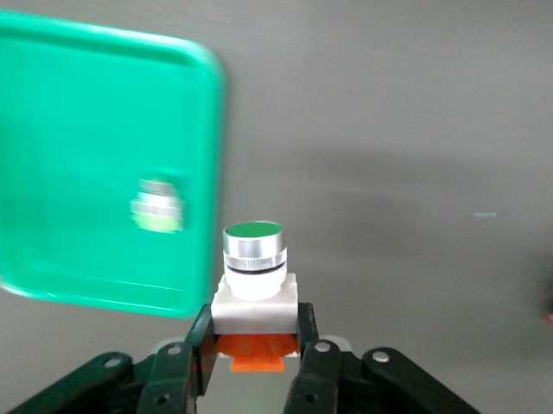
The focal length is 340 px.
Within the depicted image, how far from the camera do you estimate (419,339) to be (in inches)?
18.64

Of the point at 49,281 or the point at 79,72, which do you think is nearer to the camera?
the point at 79,72

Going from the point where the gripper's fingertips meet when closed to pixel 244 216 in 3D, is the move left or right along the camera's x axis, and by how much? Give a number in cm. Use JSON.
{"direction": "left", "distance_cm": 3.3}

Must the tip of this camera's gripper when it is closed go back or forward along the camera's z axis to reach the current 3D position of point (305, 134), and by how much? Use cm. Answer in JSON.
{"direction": "forward", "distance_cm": 20.8}

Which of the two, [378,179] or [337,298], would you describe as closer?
[378,179]

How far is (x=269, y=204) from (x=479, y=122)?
0.820 ft

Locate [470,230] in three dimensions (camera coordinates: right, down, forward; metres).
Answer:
(0.235, 0.025, 0.409)

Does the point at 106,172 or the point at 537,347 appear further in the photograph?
the point at 537,347

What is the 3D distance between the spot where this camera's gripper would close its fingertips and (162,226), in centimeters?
25.8

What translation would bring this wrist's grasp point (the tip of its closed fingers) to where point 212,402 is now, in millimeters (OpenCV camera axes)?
(-96, 246, 369)

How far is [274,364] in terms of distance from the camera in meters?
0.151

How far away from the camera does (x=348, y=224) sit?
0.411 meters

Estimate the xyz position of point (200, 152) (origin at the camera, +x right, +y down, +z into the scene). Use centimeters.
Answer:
(-9.0, -6.7, 38.1)

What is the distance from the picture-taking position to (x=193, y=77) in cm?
35.1

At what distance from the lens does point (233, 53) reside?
34.3 cm

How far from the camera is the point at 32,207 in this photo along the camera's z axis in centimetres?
41.4

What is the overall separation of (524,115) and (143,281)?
49.9cm

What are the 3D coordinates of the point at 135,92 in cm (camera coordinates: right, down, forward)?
(-15.6, -12.8, 36.0)

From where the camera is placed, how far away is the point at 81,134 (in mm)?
379

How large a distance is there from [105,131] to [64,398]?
13.66 inches

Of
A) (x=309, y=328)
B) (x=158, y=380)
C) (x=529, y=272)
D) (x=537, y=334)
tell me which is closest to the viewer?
(x=158, y=380)

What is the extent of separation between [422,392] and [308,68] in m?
0.323

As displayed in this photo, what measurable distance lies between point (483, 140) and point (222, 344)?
0.360 m

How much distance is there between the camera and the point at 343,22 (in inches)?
13.00

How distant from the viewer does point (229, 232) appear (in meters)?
0.157

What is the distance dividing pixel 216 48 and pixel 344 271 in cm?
30.2

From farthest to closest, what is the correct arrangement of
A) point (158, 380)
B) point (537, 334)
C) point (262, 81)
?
point (537, 334) > point (262, 81) > point (158, 380)
